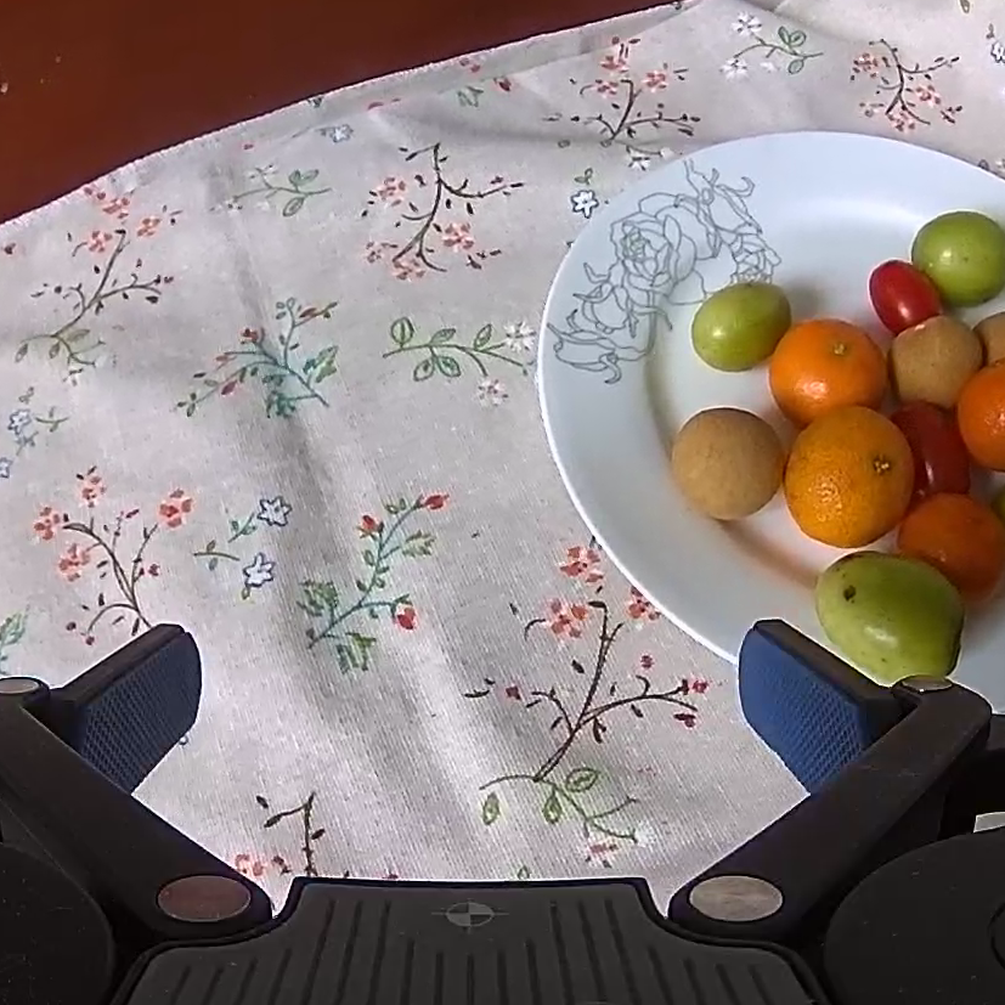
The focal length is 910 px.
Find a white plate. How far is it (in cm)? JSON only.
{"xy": [805, 209], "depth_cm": 28.9}
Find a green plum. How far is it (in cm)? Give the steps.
Pixel: (744, 318)
Endpoints: (741, 282), (741, 370)
Span in pixels = 370 − 282 = 88 px
Physical span ≈ 2.5 cm
Distance from the camera = focal length × physical span ÷ span in pixels = 910 × 2.5 ÷ 88 = 25.9 cm
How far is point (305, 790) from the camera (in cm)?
20.6
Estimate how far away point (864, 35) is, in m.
0.34
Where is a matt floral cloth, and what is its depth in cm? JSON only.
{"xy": [230, 390], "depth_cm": 27.3}
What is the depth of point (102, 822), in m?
0.07
